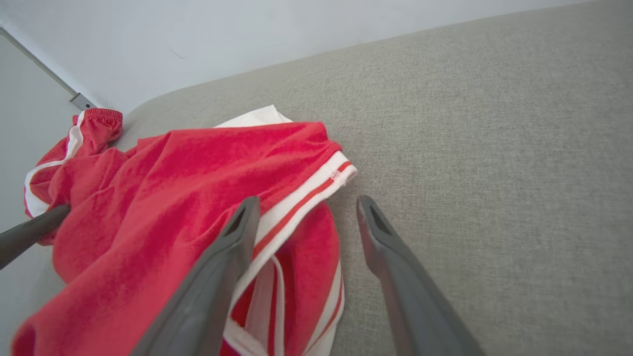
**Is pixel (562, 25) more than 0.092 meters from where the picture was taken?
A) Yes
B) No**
A

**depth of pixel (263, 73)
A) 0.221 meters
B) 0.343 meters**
B

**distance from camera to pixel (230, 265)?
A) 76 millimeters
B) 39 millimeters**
A

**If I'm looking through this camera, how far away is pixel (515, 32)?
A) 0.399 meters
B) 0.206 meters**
B

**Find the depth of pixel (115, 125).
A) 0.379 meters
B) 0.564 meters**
A

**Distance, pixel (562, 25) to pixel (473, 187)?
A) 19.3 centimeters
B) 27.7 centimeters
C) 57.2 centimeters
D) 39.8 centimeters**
A

